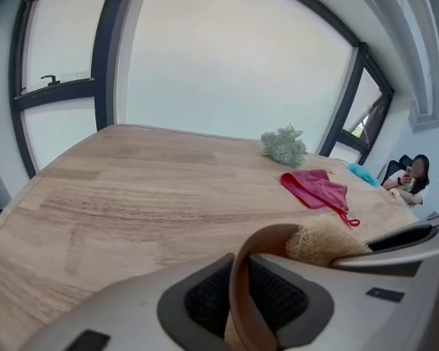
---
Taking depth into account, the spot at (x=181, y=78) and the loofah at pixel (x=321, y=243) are 86.8 centimetres apart.
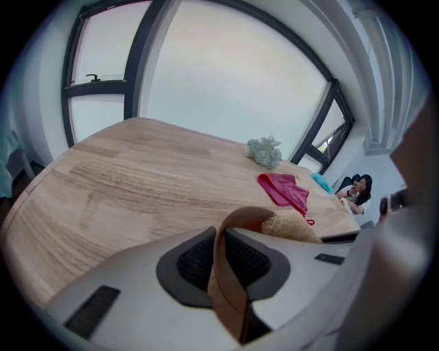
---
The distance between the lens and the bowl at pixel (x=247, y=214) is 11.9 centimetres.
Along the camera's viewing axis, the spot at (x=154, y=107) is 62.6 centimetres out.
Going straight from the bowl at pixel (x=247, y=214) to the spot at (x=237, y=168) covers 18.7 centimetres.
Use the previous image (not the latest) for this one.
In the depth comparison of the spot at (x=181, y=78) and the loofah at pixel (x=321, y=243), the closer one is the loofah at pixel (x=321, y=243).
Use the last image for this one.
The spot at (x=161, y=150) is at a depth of 23.7 centimetres.
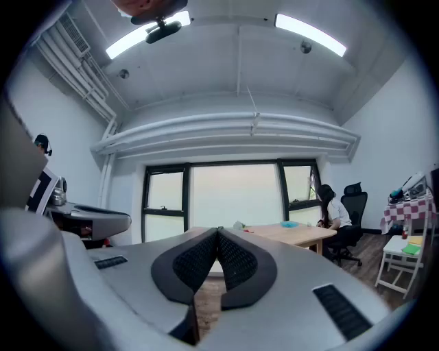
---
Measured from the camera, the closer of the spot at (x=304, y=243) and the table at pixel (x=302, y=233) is the spot at (x=304, y=243).
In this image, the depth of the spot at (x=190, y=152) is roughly 156.3 centimetres.
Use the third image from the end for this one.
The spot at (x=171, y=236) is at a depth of 13.5 centimetres.
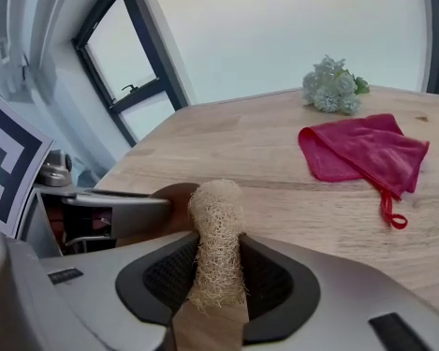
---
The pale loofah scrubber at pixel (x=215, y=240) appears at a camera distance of 10.3 centimetres.
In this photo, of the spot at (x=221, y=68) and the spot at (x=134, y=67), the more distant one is the spot at (x=134, y=67).
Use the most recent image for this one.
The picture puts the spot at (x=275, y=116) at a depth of 28.8 centimetres.
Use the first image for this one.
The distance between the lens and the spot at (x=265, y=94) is 75.6 centimetres.
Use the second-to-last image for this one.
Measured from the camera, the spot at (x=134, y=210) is 143.0 centimetres away.
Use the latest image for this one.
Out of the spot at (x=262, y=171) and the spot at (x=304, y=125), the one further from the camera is the spot at (x=304, y=125).
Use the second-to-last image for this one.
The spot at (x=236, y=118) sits 109.2 centimetres from the camera.
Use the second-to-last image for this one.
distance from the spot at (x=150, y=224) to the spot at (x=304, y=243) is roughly 216.9 centimetres
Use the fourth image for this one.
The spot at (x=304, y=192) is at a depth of 14.8 centimetres.
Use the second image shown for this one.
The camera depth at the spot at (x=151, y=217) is 11.1 centimetres.
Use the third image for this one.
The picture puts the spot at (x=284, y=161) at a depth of 172.0 centimetres.
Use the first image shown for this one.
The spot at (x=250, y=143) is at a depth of 49.0 centimetres.
